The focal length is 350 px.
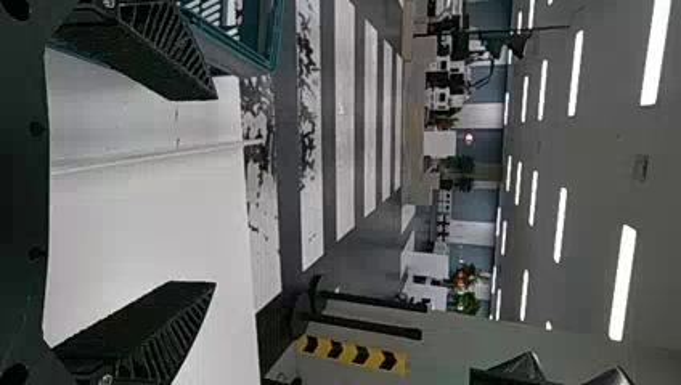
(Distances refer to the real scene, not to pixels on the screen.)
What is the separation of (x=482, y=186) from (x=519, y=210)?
16.327 ft

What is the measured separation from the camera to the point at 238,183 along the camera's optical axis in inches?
22.06

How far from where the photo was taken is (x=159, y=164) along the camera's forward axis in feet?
1.363

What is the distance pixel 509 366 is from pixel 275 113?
71.87 inches

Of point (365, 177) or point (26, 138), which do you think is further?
point (365, 177)

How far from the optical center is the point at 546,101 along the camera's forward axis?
7.168 metres

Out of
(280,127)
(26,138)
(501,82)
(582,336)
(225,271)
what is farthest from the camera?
(501,82)

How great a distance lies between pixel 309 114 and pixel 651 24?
3.421 m

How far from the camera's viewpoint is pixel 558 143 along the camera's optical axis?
613.3 cm

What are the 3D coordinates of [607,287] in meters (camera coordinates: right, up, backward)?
(2.961, -1.079, -3.823)

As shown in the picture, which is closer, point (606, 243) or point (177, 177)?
point (177, 177)

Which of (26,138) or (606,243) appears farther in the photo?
(606,243)

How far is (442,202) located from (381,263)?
10.397 meters

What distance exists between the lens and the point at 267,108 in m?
2.029

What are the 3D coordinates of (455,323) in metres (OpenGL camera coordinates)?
(0.923, -1.069, -2.795)

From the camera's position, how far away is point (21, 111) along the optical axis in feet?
0.394

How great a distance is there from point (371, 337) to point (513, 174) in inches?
398.53

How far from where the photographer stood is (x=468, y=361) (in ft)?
7.636

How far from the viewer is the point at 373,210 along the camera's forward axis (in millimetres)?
4583

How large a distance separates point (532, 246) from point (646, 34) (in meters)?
5.290

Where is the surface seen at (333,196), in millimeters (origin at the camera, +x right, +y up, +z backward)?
(-66, -50, -3125)

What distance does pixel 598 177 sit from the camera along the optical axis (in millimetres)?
4283

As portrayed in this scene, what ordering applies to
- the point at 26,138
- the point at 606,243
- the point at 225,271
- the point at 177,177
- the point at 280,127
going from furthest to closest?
the point at 606,243, the point at 280,127, the point at 225,271, the point at 177,177, the point at 26,138
